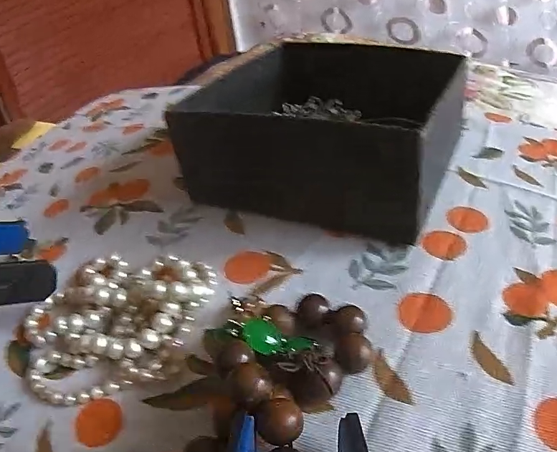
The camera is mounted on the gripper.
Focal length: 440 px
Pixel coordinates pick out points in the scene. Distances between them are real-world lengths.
point-to-point distance the spot at pixel (294, 276)–the spot at pixel (122, 444) - 10 cm
the spot at pixel (353, 301) range from camera - 17 cm
viewer distance to the spot at pixel (294, 276) - 19 cm
the spot at pixel (122, 444) depth from viewpoint - 13 cm
the spot at pixel (97, 390) depth - 15 cm
depth reading for the spot at pixel (525, 48) - 166 cm
